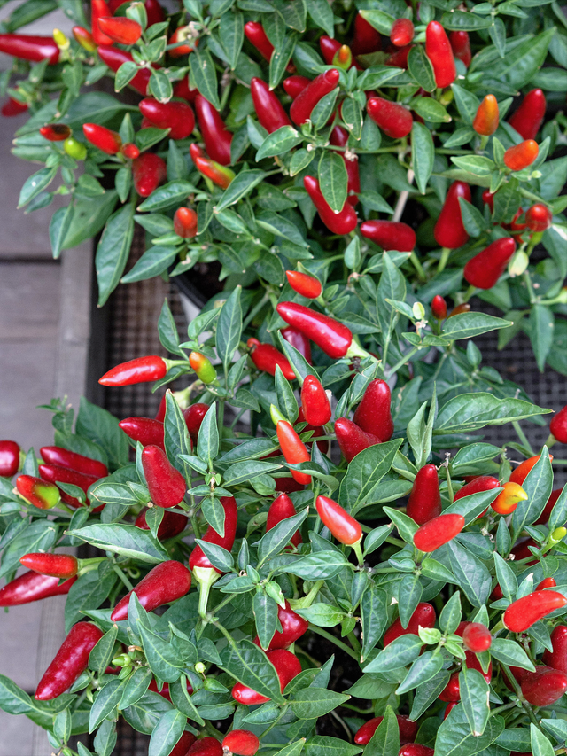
Q1. Give me the range from the camera to the ripe red pepper at column 157, row 588.
A1. 399 mm.

Q2. Tell me the distance from the viewpoint to the point at column 233, row 250.
A2. 495 mm.

Q3. Range to the point at column 266, row 117?
A3. 487 mm.

Q4. From the camera, how far is the point at column 124, row 566?
A4. 458 mm.

Q5. Checking: how far is the point at column 297, row 257 from my camera right now?
A5. 488 mm.

